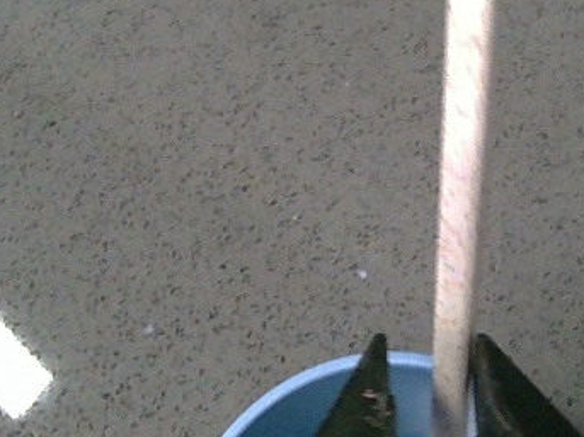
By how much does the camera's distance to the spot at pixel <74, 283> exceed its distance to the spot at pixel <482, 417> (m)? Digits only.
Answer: 0.208
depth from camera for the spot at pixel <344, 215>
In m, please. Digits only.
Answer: 0.274
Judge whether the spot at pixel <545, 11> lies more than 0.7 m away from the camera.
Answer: no
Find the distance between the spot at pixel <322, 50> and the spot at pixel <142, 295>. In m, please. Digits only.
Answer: 0.141
